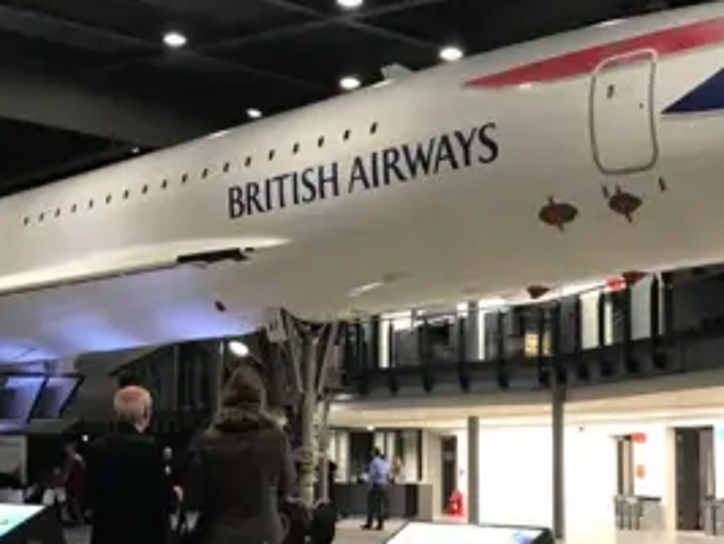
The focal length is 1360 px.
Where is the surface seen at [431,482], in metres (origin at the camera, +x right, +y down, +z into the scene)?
(1.87, 5.72, 36.65)

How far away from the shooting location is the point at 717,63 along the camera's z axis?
30.3ft

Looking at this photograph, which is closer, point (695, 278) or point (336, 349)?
point (336, 349)

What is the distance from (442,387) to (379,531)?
10.3 feet

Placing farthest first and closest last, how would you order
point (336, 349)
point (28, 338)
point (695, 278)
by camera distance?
point (695, 278), point (28, 338), point (336, 349)

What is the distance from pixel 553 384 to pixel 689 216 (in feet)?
43.0

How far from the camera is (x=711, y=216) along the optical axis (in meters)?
9.41

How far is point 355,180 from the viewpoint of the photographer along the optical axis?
11300mm

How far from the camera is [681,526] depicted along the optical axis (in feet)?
95.1

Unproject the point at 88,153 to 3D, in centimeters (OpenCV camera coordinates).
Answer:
(-538, -231, 2672)

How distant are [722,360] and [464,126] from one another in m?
9.47

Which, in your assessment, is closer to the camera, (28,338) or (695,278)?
(28,338)

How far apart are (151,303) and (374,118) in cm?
371

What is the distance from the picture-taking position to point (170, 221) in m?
13.5

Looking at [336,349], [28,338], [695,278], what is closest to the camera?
[336,349]

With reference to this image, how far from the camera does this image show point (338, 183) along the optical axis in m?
11.5

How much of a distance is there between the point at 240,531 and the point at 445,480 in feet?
103

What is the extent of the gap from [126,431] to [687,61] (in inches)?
199

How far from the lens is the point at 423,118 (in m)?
10.9

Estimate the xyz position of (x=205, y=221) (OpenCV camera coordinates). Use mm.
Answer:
(-1493, -473, 12954)

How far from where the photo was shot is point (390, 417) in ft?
96.6

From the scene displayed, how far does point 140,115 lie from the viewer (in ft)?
76.0
